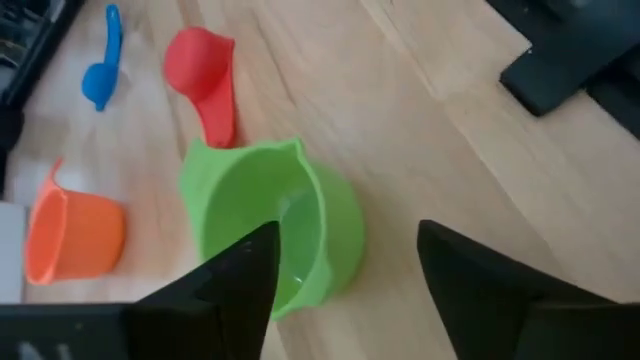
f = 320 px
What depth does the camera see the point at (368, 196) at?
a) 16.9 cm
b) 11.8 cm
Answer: a)
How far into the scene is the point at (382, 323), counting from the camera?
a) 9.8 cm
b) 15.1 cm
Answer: b)
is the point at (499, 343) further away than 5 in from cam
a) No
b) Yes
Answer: a)
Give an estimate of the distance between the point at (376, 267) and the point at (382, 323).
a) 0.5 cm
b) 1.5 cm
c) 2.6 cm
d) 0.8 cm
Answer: c)
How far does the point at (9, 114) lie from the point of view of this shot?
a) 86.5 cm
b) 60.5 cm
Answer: b)
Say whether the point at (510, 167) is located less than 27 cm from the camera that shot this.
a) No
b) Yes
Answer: b)
